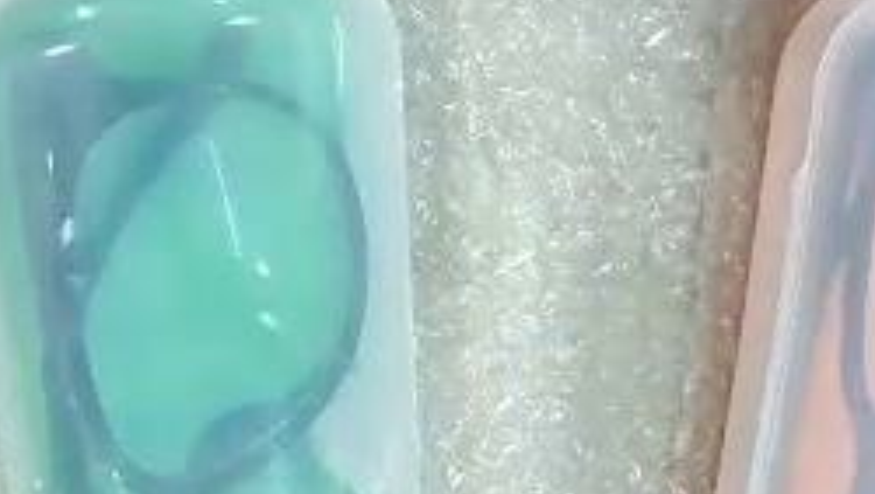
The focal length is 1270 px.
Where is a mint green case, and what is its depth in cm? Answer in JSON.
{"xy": [169, 103], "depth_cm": 16.8}
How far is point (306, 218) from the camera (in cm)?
17.8
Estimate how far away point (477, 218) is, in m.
0.193
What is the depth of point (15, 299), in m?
0.173
